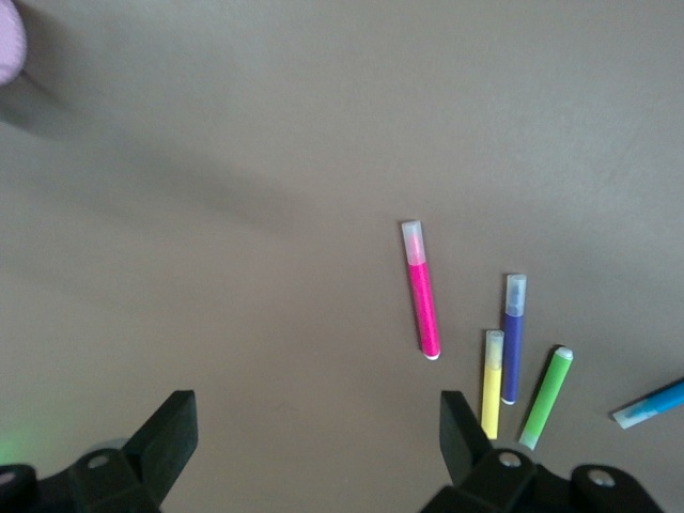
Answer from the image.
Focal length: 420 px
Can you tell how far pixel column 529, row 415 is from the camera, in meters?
Maybe 0.414 m.
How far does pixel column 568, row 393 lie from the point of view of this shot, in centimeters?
Somewhere near 40.2 cm.
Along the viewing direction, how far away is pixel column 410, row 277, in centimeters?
The camera is 36.2 cm from pixel column 410, row 277.
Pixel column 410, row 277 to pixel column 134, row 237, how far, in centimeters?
Estimated: 24.7 cm.
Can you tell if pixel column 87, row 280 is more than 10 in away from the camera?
yes
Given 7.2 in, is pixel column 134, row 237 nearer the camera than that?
no
